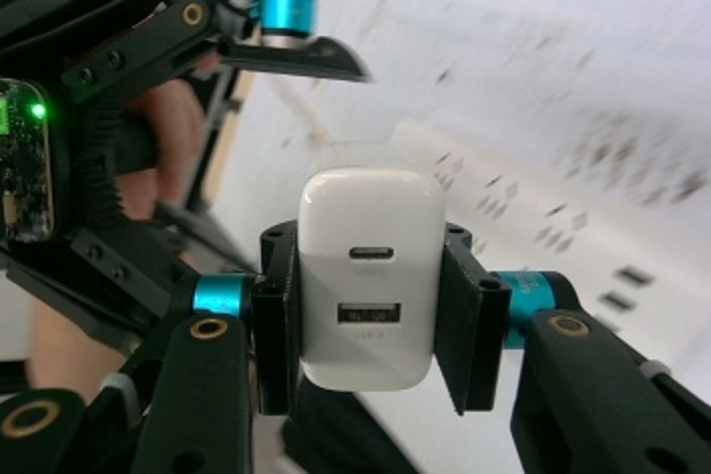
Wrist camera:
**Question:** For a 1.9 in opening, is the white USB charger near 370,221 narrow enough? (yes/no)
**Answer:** Yes.

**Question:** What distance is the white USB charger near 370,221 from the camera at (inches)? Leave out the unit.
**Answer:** 3.6

